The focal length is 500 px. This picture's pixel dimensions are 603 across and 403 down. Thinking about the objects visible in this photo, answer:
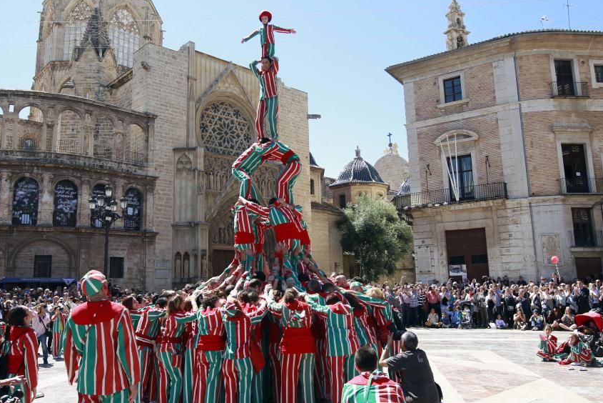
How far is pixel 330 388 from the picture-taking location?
694 cm

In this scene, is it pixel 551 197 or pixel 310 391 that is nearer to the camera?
pixel 310 391

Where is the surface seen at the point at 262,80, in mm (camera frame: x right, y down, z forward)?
(-810, -2536, 10370)

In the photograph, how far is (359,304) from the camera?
714 centimetres

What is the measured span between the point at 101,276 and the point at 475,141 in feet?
74.1

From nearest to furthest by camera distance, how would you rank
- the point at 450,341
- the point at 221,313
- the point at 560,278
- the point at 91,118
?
the point at 221,313
the point at 450,341
the point at 560,278
the point at 91,118

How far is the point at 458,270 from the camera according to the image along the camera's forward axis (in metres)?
24.1

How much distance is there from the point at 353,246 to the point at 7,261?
23.9 m

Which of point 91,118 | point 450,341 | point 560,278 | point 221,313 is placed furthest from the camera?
point 91,118

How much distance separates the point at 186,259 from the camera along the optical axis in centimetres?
2702

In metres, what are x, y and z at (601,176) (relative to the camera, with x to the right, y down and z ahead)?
(13.70, -1.12, 23.15)

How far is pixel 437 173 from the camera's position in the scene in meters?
25.2

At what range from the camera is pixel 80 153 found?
24.7m

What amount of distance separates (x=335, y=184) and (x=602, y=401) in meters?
39.7

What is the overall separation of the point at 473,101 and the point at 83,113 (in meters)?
19.6

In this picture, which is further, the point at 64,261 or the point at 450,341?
the point at 64,261

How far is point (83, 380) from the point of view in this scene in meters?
4.34

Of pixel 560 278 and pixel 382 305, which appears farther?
pixel 560 278

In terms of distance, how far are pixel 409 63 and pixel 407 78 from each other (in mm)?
824

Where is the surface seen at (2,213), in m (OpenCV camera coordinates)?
(-13.55, 0.53, 21.97)

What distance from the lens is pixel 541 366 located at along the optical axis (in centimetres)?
1018

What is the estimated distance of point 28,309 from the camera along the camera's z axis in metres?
5.67

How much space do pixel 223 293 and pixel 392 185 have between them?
50334mm
